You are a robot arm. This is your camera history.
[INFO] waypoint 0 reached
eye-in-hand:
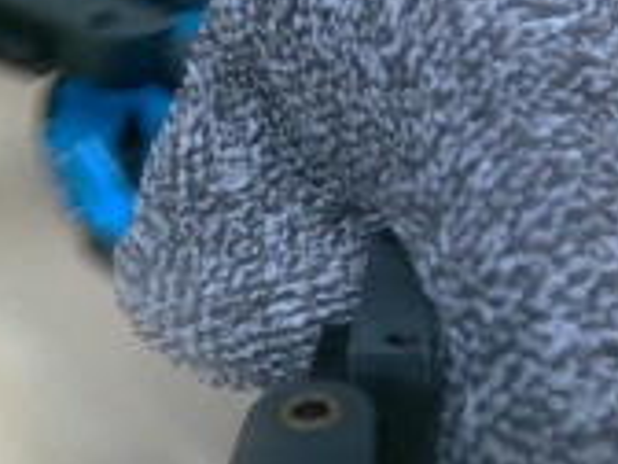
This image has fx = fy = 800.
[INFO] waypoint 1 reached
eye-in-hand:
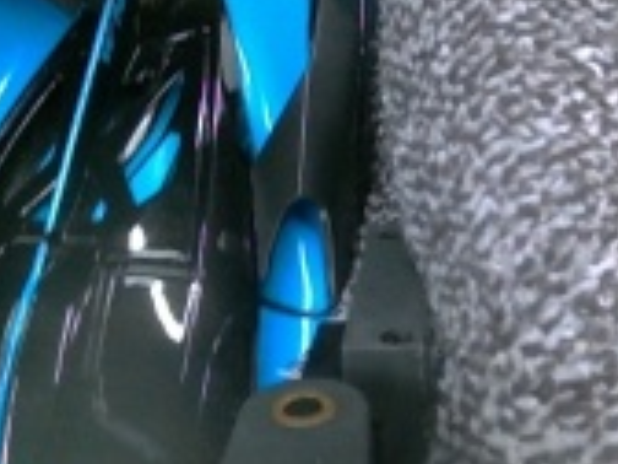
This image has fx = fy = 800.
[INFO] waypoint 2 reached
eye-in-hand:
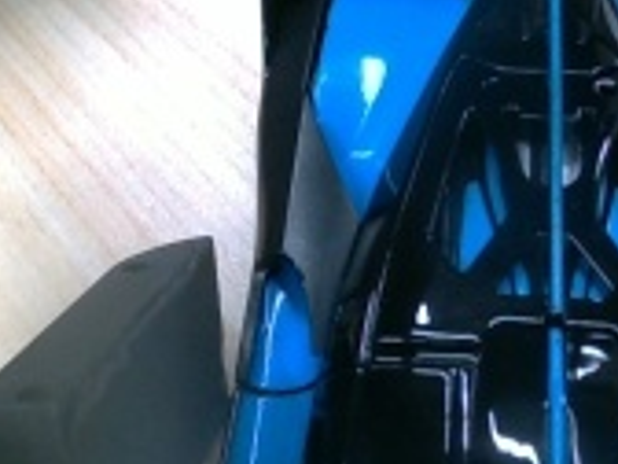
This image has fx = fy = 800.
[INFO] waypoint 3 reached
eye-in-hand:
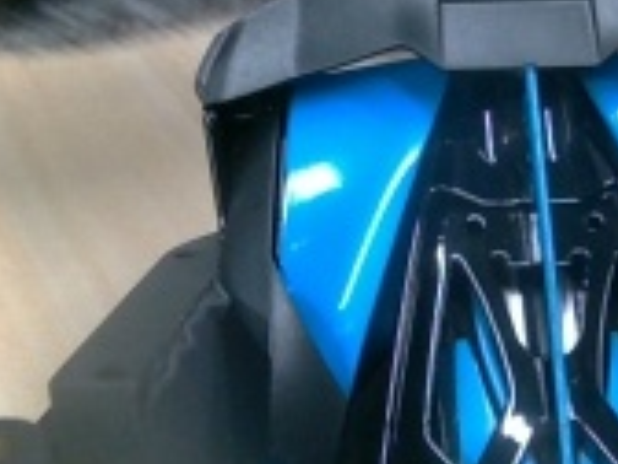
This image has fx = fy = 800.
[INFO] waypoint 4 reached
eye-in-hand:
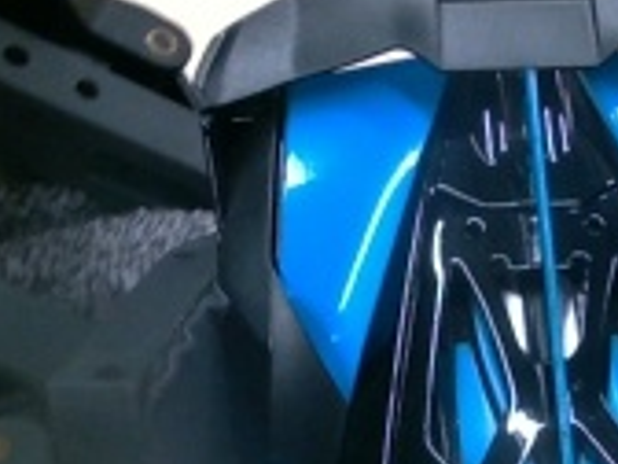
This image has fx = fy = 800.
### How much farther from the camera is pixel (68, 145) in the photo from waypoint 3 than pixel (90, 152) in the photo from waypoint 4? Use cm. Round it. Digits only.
8

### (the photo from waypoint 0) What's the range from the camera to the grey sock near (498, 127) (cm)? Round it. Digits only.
8

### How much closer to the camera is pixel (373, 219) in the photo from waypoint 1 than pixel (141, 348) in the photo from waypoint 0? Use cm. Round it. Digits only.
6

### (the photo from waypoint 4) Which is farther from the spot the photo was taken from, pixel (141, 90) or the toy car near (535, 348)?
pixel (141, 90)

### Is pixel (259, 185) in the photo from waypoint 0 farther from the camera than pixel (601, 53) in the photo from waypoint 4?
Yes

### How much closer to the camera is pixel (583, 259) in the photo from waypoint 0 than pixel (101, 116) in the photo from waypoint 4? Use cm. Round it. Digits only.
5

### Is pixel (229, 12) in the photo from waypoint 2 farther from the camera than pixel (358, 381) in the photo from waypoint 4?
Yes

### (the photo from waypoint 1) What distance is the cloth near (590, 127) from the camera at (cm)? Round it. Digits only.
6

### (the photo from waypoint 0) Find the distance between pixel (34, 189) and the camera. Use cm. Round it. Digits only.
19

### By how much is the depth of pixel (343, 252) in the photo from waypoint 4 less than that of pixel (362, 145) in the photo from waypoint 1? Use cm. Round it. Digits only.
2

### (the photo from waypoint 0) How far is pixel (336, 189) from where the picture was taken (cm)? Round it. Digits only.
9

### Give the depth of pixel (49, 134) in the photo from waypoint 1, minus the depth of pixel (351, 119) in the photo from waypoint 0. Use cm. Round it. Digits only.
2

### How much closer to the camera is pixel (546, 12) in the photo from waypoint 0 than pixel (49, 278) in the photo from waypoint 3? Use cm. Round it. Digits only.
11

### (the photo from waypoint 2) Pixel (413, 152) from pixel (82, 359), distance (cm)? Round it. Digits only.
3

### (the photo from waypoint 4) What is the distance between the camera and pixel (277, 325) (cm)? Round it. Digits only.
8

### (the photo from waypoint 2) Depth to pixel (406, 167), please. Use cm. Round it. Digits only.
8

